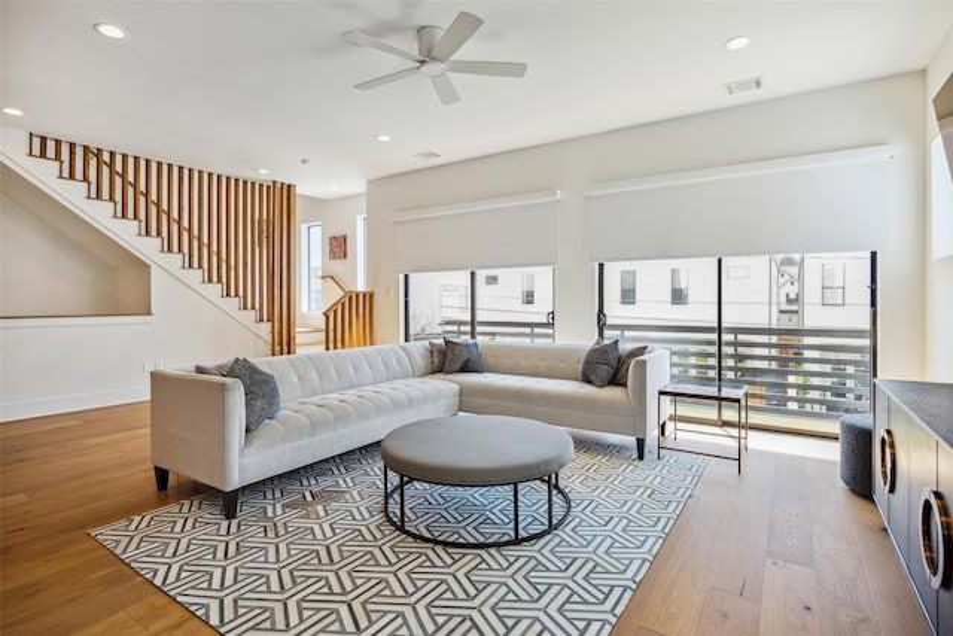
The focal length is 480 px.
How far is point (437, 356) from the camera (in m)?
4.812
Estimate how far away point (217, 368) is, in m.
3.004
